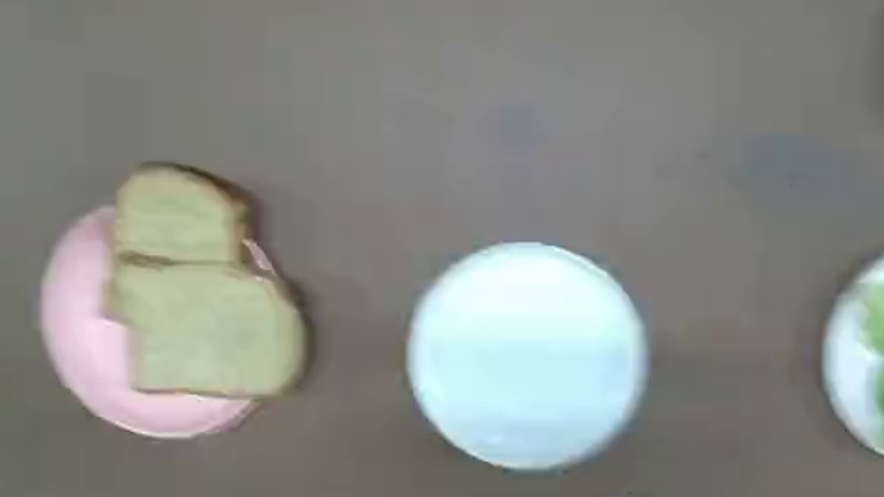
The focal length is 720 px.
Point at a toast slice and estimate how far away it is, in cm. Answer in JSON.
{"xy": [214, 328], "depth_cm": 56.4}
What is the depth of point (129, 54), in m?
0.588
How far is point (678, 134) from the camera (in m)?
0.575
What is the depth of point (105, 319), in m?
0.602
